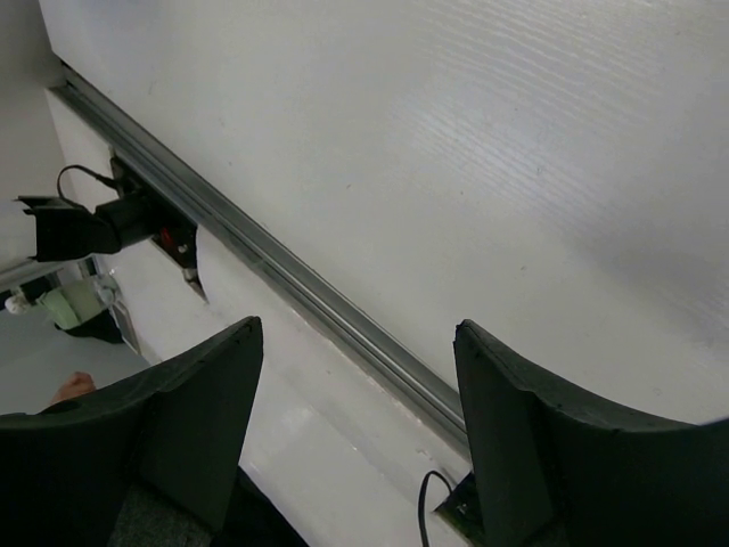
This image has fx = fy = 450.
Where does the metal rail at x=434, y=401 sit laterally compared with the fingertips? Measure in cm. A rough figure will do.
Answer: 6 cm right
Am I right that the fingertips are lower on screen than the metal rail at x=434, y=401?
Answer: No
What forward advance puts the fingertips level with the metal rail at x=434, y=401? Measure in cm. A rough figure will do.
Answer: Around 9 cm
